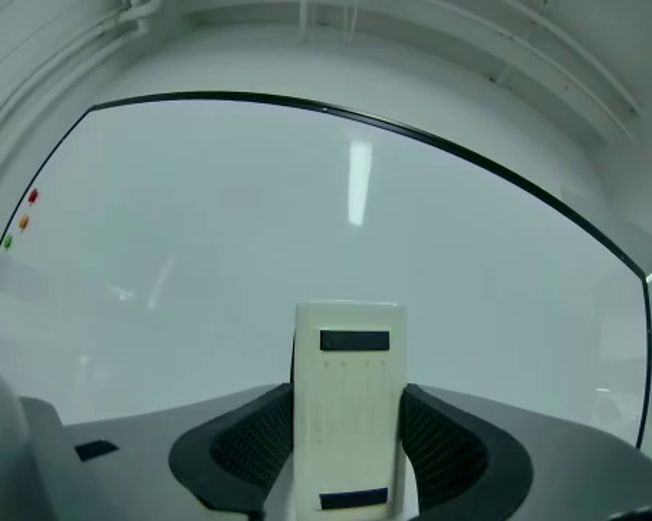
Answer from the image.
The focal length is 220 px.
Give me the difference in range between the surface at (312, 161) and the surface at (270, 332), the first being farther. roughly 5.5 centimeters
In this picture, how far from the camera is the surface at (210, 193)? roughly 18.5 centimeters
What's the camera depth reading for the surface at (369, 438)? roughly 7.7 centimeters
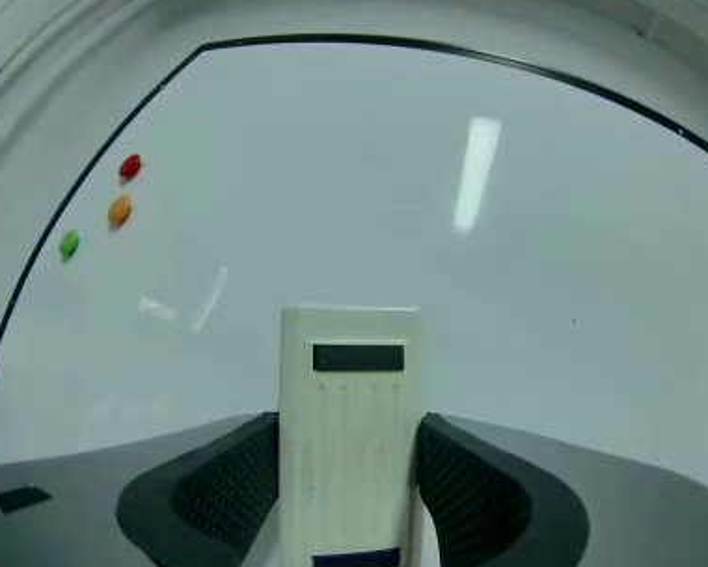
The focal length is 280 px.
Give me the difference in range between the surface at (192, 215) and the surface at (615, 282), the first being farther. roughly 6.7 centimeters
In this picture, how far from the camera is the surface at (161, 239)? roughly 19.7 centimeters
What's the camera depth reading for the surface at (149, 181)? roughly 22.8 centimeters
